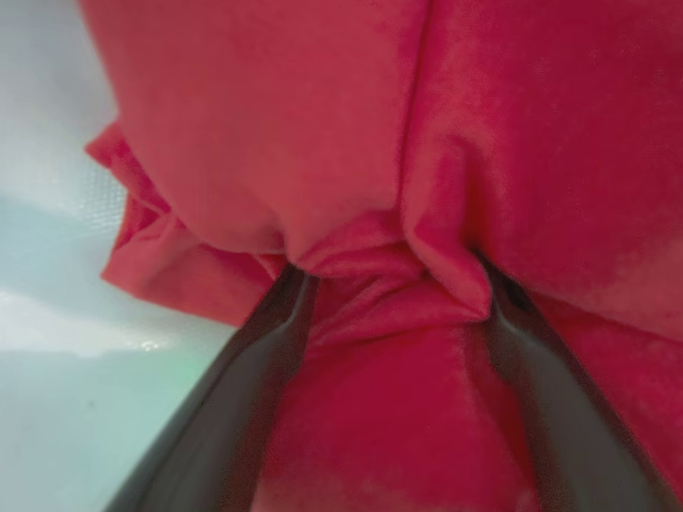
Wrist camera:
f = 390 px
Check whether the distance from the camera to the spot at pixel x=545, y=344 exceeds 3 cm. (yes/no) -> yes
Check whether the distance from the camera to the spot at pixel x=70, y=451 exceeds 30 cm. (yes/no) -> no
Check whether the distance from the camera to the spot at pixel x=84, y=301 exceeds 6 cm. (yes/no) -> yes
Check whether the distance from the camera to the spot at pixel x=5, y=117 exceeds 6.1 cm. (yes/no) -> yes
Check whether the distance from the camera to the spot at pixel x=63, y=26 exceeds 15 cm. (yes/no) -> no
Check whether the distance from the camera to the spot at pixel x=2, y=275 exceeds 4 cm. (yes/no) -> yes
